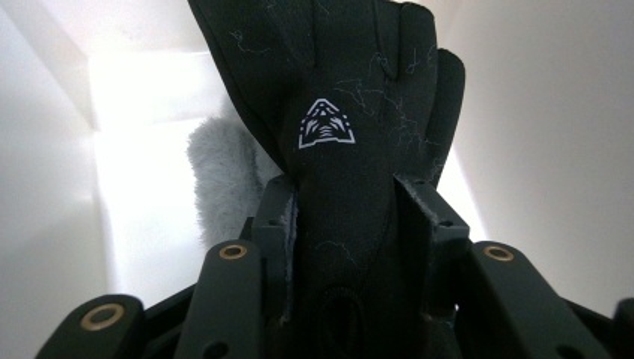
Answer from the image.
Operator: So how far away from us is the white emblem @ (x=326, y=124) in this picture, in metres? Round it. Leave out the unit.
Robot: 0.09
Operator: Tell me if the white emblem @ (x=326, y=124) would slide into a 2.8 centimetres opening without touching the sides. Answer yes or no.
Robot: Yes
